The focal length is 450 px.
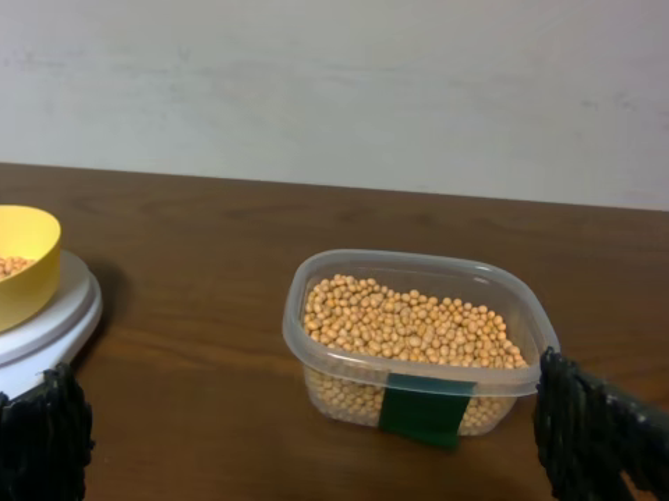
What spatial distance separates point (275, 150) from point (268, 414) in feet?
1.260

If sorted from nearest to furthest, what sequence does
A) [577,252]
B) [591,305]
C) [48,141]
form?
[591,305]
[577,252]
[48,141]

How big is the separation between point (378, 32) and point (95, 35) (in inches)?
13.41

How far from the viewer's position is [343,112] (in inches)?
22.11

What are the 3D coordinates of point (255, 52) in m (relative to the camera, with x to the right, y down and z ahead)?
(-0.094, -0.236, 0.529)

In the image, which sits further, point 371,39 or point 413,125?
point 413,125

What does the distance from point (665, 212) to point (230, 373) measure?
23.26 inches

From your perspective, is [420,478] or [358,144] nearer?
[420,478]

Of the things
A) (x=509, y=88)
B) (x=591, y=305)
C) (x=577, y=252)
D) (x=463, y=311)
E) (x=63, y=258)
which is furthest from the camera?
(x=509, y=88)

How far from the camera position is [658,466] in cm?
6.8

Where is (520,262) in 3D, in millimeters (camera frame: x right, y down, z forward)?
(190, 12, 479)

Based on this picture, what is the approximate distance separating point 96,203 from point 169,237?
13.6cm

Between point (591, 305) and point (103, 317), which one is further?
point (591, 305)

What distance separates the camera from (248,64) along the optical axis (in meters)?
0.537

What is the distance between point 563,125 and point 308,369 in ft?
1.533

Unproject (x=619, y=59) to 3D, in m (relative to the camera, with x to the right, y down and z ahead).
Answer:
(0.315, -0.213, 0.521)

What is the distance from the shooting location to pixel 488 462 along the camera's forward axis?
0.908 feet

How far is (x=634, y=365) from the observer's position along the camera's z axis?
358mm

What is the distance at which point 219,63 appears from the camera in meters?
0.537

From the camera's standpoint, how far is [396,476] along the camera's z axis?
263 mm

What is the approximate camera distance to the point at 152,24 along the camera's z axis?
1.695ft

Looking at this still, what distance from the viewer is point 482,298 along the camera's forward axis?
0.329 meters

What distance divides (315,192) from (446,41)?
9.27 inches
